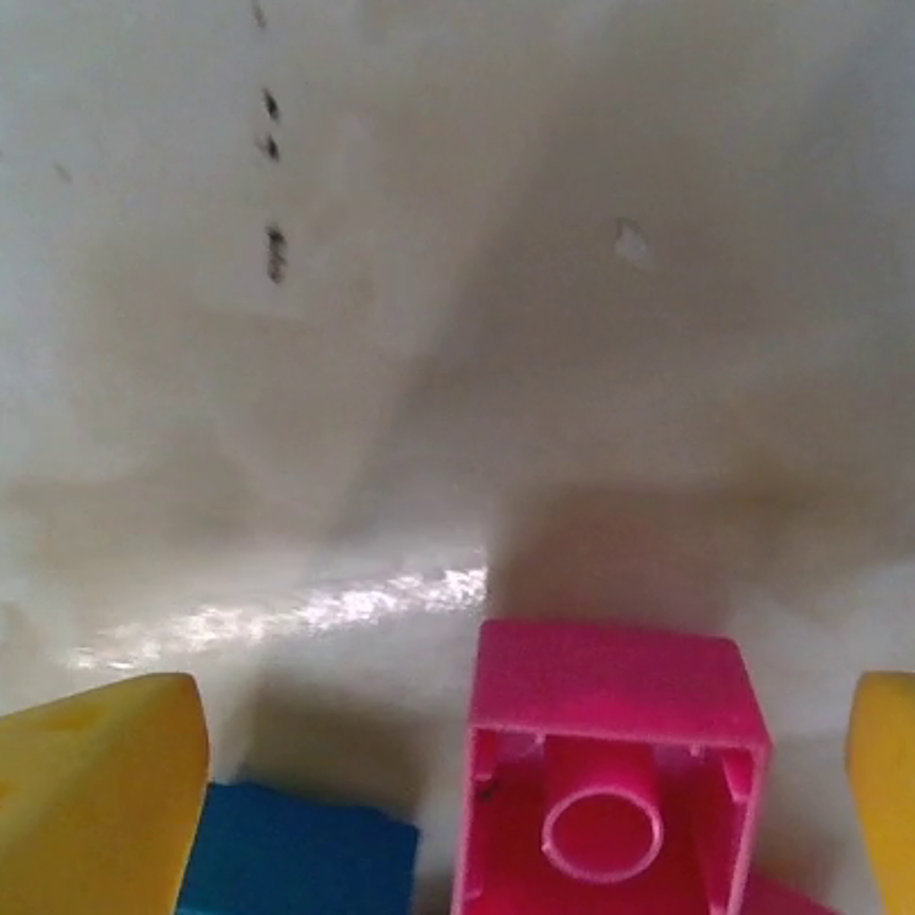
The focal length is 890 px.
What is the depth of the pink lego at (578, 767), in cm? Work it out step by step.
Actual size ~ 3.2 cm
Endpoints: (467, 767), (766, 767)
Size in pixels = 766 - 467 = 299 px
Distance = focal length * actual size / size in pixels = 890 * 3.2 / 299 = 9.5 cm
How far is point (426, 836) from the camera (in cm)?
12.5
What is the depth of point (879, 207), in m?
0.098
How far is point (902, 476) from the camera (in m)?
0.107
